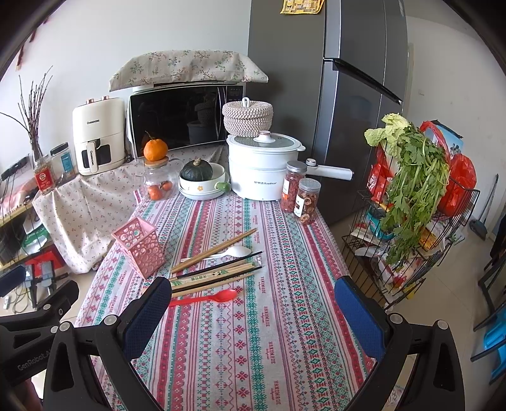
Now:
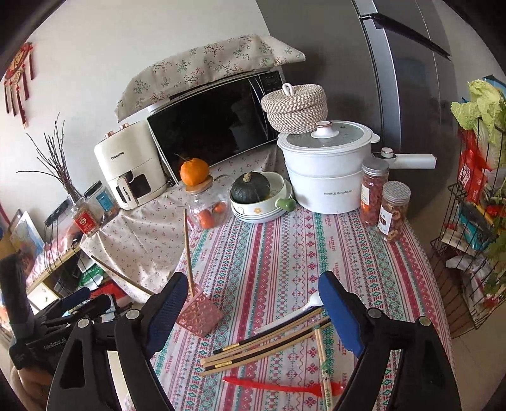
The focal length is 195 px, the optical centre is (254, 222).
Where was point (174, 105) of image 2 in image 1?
[154, 92]
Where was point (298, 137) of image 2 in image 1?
[243, 139]
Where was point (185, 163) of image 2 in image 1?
[151, 141]
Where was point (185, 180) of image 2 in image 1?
[147, 155]
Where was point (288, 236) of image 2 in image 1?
[221, 211]
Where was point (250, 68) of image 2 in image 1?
[223, 78]
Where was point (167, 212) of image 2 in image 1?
[119, 184]
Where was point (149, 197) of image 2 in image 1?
[108, 166]
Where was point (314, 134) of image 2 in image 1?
[256, 139]
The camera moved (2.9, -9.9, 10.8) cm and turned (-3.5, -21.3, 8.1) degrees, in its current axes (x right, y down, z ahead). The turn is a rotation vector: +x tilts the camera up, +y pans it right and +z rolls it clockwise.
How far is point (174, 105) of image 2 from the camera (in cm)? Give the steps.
Same point in image 1: (154, 92)
Lens distortion: too large to triangulate
Estimated depth: about 45.5 cm
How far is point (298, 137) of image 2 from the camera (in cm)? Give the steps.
Same point in image 1: (243, 139)
Lens distortion: too large to triangulate
Estimated depth: about 42.3 cm
